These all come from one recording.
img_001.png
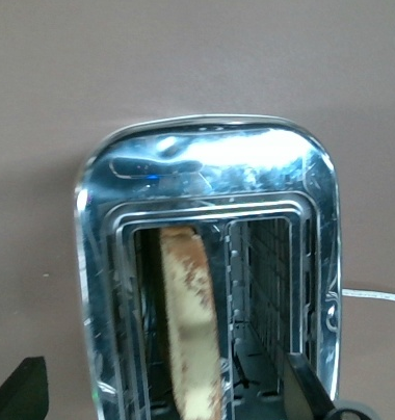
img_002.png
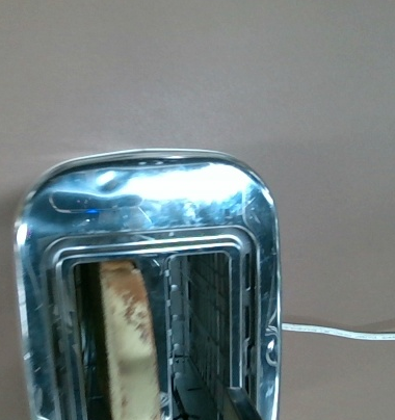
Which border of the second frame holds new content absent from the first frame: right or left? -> Right.
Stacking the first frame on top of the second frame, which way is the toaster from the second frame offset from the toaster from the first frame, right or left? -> Left.
